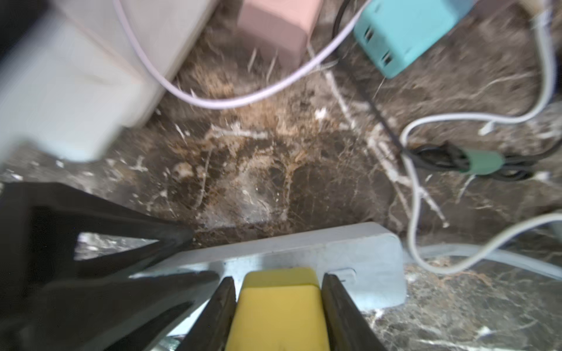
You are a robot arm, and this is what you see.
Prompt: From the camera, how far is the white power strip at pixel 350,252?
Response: 4.7 in.

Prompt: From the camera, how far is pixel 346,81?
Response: 5.4 in.

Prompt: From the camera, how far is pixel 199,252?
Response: 5.5 in.

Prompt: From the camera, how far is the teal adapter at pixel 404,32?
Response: 4.3 in.

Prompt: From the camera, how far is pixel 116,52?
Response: 5.1 in.

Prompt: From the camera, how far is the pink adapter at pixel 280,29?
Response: 4.4 in.

